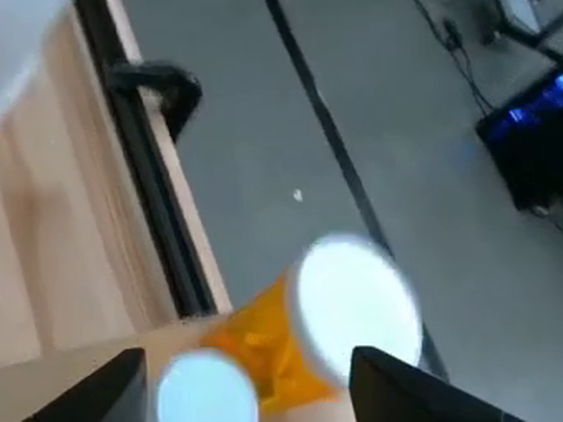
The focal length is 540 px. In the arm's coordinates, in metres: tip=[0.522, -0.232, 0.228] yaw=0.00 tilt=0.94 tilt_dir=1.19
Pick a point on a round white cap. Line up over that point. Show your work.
Round white cap: at (205, 392)
Where the gripper would land: (215, 393)
Error right in the picture ≈ -0.003 m
Error up in the picture ≈ 0.000 m
Picture right, in the arm's axes = (cos(yaw), sin(yaw)) = (cos(0.00), sin(0.00)) = (1.000, 0.000)
Picture up, in the arm's axes = (-sin(yaw), cos(yaw)) = (0.000, 1.000)
Move = error right * picture right + error up * picture up = -0.003 * (1.000, 0.000) + 0.000 * (0.000, 1.000) = (-0.003, 0.000) m
Goal = tip + move = (0.522, -0.232) + (-0.003, 0.000) = (0.519, -0.232) m
Distance to move = sqrt((-0.003)^2 + 0.000^2) = 0.003 m
Lined up before the move (within 0.02 m)? 0.003 < 0.02, so yes
